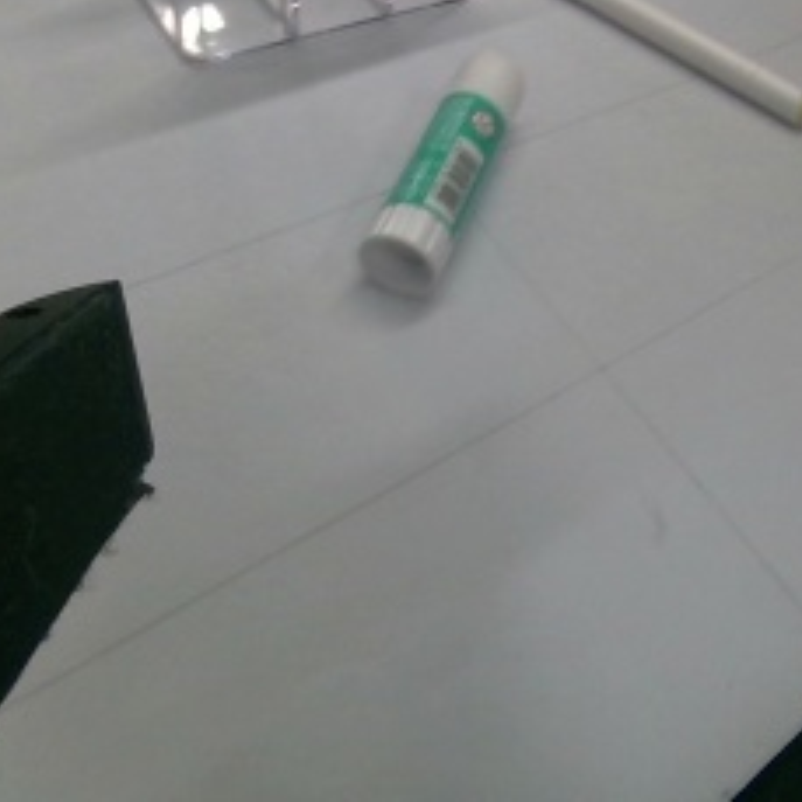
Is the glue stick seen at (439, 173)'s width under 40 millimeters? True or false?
True.
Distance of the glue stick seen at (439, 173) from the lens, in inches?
9.1 inches.
